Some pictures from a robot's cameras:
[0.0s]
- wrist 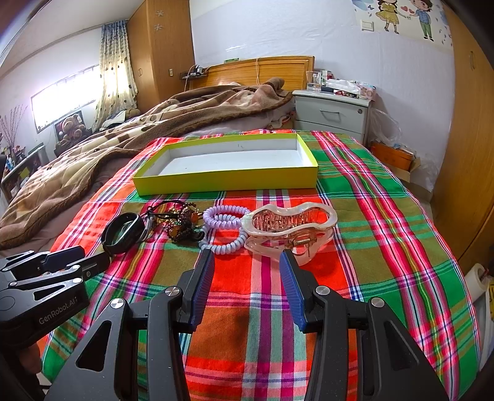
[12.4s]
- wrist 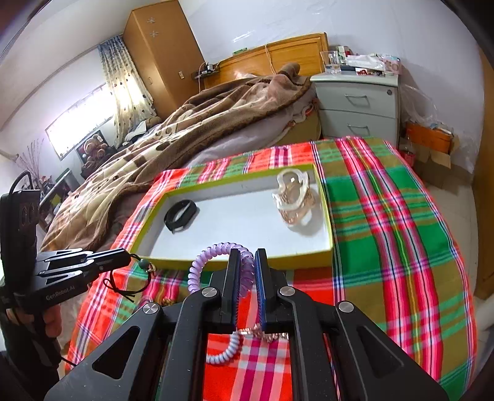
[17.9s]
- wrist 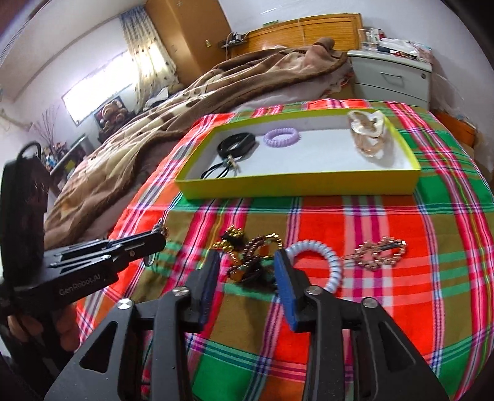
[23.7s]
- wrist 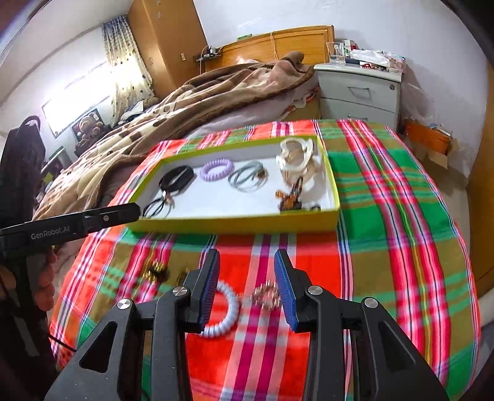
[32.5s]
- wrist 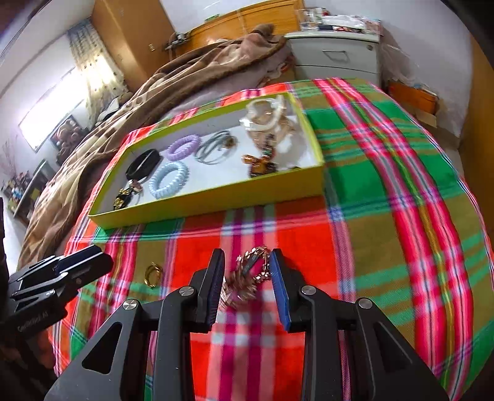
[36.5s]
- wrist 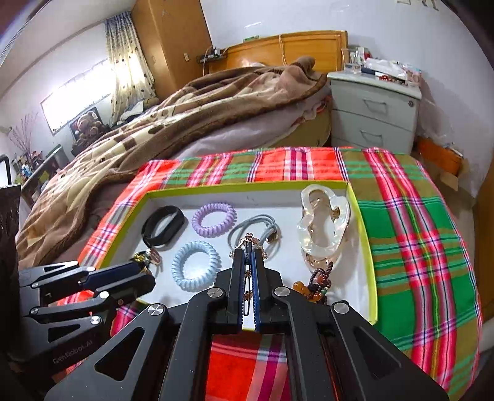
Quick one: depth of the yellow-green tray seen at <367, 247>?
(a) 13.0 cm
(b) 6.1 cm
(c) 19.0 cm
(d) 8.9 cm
a
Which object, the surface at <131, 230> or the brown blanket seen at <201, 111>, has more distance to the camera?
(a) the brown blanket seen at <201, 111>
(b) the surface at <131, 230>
a
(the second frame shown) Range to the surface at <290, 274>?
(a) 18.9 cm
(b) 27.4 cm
a
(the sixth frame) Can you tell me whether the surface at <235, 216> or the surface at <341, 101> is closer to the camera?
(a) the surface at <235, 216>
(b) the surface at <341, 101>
a
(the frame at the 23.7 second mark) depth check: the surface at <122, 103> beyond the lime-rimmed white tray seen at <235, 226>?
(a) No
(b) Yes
b
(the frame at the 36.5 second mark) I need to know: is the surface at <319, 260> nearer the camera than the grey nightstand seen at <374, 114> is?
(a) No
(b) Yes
b
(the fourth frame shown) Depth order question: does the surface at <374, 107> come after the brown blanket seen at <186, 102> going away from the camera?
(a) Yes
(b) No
b
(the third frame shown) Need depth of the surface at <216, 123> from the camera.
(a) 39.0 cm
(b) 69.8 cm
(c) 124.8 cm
a
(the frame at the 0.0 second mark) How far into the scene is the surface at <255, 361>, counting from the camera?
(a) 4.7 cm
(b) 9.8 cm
b
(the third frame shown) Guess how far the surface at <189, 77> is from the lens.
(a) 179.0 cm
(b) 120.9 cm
a
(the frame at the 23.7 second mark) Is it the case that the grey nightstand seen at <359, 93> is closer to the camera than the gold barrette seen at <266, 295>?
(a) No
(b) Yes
a
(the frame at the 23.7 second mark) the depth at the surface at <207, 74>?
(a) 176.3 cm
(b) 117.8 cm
b
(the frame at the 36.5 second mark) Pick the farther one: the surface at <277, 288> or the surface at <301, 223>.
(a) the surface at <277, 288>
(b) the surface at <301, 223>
b
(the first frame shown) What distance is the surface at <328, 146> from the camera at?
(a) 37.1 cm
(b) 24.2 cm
a
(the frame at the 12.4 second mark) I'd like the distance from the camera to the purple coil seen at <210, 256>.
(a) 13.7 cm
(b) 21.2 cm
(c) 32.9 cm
a
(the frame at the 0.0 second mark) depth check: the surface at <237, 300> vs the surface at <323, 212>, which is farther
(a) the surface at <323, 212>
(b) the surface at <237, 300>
a
